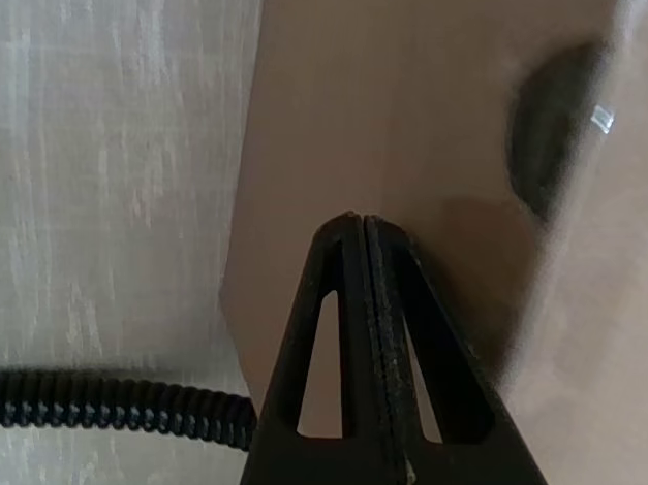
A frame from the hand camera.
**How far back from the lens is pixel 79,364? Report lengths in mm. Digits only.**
261

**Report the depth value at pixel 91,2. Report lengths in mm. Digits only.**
194

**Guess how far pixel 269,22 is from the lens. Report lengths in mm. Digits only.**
205

